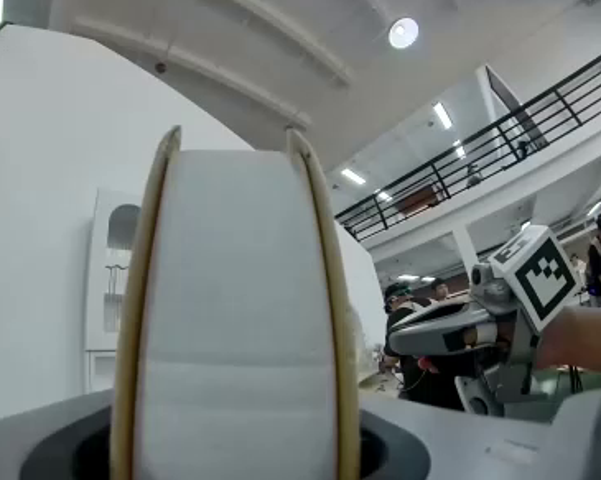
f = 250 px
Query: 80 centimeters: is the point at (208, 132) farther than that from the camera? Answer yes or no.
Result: Yes
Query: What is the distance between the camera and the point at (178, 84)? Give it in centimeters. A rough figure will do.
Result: I'd say 361 centimeters.
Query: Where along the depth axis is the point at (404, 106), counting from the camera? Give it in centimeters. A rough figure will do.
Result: Looks like 510 centimeters.
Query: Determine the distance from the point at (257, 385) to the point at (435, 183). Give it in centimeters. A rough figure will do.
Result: Around 500 centimeters, point to point.
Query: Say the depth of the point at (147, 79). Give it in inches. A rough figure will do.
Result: I'd estimate 60 inches.
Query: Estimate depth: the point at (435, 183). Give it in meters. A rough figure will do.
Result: 4.34 meters from the camera.
